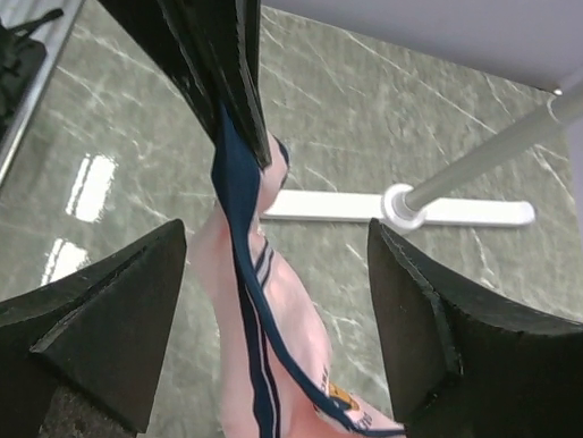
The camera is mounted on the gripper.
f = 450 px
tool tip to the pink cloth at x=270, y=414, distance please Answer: The gap is 2.9 in.
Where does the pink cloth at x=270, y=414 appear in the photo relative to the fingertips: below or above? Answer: In the photo, the pink cloth at x=270, y=414 is below the fingertips.
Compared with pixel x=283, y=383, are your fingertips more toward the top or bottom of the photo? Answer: The fingertips are closer to the top edge than pixel x=283, y=383.
